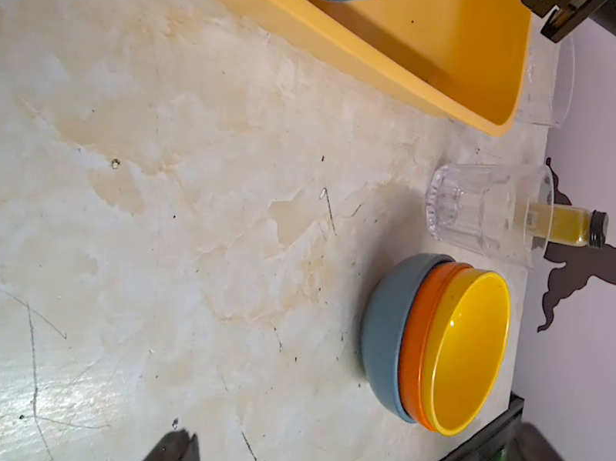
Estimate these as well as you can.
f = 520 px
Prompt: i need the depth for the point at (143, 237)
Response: 0.235 metres

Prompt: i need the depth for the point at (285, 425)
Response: 0.341 metres

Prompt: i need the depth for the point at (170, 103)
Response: 0.231 metres

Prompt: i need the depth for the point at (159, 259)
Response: 0.243 metres

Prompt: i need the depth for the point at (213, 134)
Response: 0.253 metres

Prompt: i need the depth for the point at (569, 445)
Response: 0.786 metres

